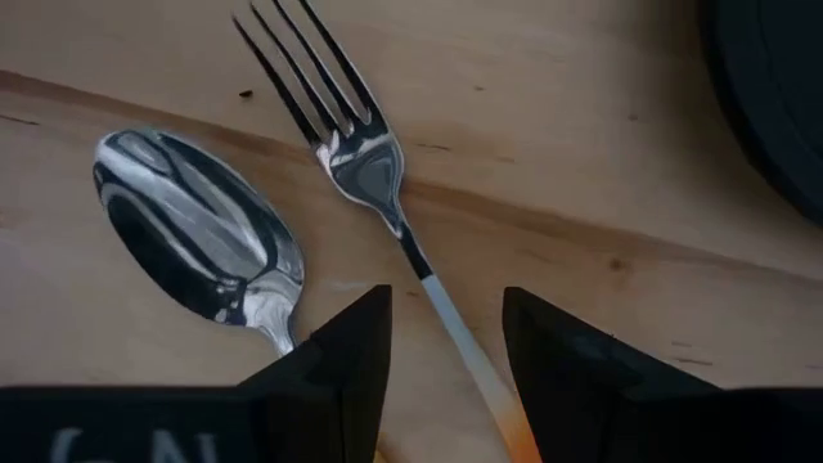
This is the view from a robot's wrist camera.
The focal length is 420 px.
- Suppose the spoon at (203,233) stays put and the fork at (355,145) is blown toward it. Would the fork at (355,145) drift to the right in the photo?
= no
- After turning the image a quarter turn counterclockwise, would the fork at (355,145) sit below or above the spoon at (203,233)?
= above
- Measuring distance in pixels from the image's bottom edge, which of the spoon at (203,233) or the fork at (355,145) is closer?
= the spoon
